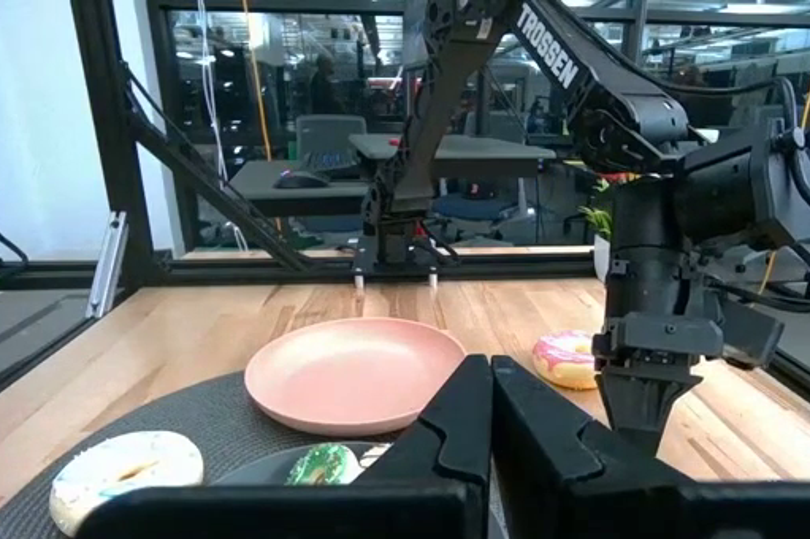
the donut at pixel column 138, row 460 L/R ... Left
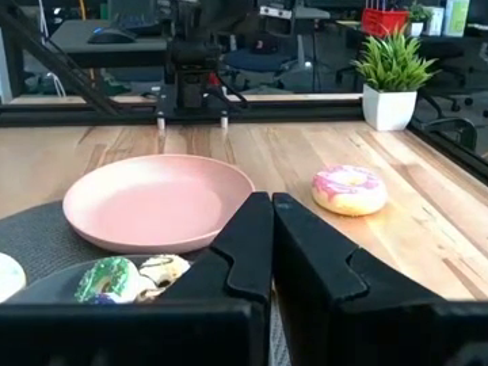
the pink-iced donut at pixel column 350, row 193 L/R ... Right
